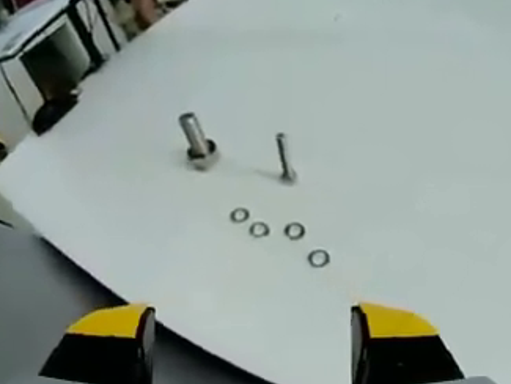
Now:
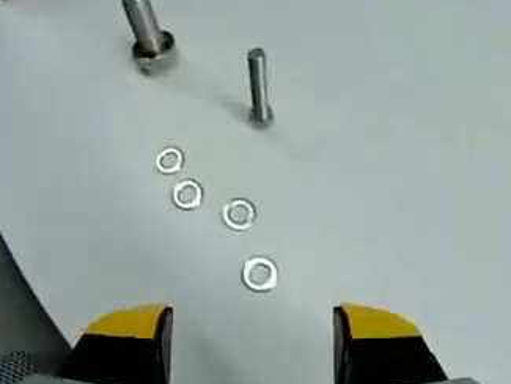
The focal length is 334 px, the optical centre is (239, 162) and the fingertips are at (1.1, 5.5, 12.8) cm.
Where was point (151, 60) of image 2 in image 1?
[203, 159]
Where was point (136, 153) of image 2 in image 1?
[212, 218]
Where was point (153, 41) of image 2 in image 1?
[202, 147]
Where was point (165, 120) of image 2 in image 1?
[225, 194]
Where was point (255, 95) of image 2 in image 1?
[284, 163]
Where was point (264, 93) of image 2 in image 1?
[289, 161]
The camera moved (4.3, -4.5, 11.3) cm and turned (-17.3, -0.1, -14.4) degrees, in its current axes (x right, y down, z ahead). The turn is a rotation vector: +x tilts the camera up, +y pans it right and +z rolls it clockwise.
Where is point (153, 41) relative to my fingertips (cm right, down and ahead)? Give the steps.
Same point in image 1: (202, 147)
Lens distortion: too large to triangulate
Estimated depth: about 23.0 cm
Right of the camera: about -6.4 cm
Down from the camera: about -8.9 cm
Offset = (right, down, depth) - fingertips = (-6.4, -8.9, 23.0) - (1.1, 5.5, 12.8) = (-7.5, -14.4, 10.2) cm
Between the fingers? no
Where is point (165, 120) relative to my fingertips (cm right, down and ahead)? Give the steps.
Same point in image 1: (225, 194)
Lens distortion: small
Corrected for the turn = (225, 194) rotated by (17.3, 0.1, 14.4) degrees = (231, 89)
Disparity in x = 231 - 165 = 66 px
Pixels from centre = 231 - 239 = -8 px
Depth = (focal length * move right - pixels from centre * move ahead) / disparity = (334 * 4.3 - (-8) * 11.3) / 66 = (1436.2 - (-90.4)) / 66 = 1526.6 / 66 = 23.1 cm
Right of the camera = (x - centre x) * depth / focal length = (165 - 239) * 23.1 / 334 = -5.1 cm
Down from the camera = (y - centre y) * depth / focal length = (120 - 162) * 23.1 / 334 = -2.9 cm
Offset = (right, down, depth) - fingertips = (-5.1, -2.9, 23.1) - (1.1, 5.5, 12.8) = (-6.2, -8.4, 10.3) cm
Between the fingers? no
